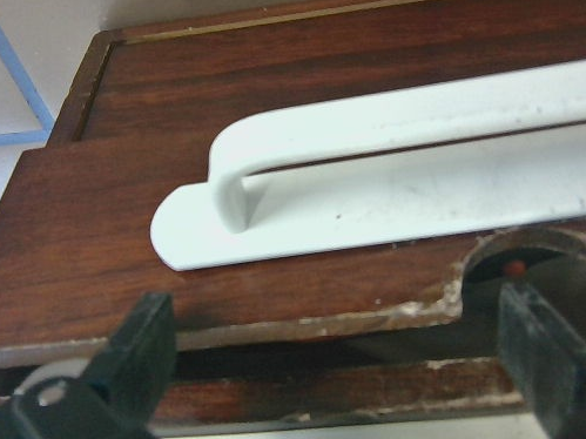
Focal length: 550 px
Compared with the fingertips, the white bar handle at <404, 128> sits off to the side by 1.5 centimeters right.
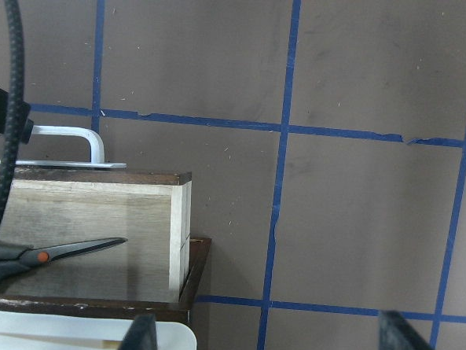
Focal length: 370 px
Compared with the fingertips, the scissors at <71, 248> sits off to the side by 17.7 centimeters left.
